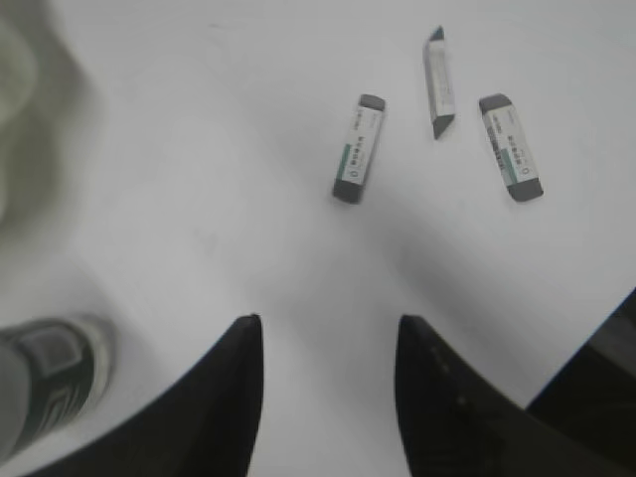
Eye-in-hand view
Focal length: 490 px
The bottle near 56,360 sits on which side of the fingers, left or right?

Left for the bottle near 56,360.

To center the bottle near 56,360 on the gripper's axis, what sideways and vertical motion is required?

You'd move 11.9 cm to the left and 6.0 cm down.

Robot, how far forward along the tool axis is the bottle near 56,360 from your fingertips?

Approximately 8.2 cm.

